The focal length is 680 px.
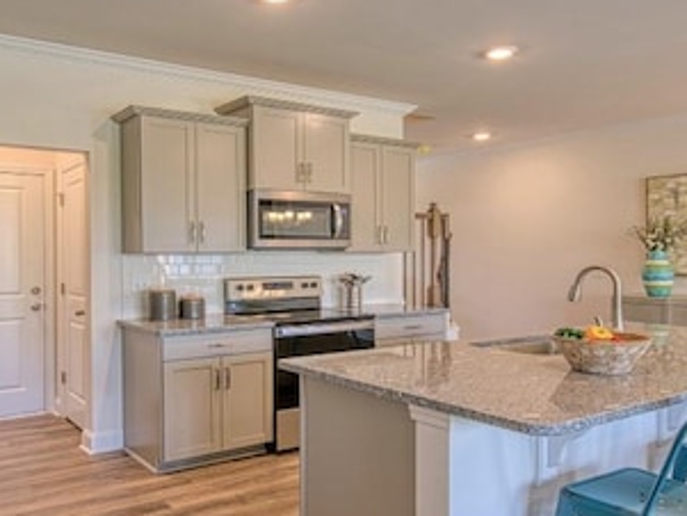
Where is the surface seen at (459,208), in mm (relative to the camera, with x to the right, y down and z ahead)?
(1331, -577, 8164)

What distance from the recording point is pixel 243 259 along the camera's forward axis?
4.58 meters

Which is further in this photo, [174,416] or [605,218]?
[605,218]

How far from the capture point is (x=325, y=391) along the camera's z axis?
2.40 meters

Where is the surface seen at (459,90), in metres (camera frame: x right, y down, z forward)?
(0.83, -1.22, 5.06)

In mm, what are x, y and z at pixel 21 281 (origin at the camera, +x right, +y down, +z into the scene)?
(-2443, 182, 4887)

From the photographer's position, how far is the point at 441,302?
8.34 meters

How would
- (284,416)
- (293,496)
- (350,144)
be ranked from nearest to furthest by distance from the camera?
(293,496) < (284,416) < (350,144)

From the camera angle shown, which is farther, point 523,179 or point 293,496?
point 523,179

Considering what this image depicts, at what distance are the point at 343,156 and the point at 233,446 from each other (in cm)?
206

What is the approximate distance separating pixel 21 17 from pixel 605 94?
13.5ft

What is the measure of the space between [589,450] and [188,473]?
2.21 metres

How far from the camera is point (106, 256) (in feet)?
13.1

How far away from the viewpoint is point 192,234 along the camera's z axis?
4048 millimetres

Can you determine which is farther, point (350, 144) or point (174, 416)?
point (350, 144)

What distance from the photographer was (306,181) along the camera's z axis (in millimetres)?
4495

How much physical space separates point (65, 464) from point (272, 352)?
4.49ft

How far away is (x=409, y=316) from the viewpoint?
4681 mm

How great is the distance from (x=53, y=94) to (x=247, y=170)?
4.09ft

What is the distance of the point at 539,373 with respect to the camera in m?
2.26

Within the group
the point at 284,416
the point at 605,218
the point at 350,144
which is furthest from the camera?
the point at 605,218

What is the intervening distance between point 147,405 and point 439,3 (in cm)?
263

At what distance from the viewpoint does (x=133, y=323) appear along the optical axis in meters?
3.94
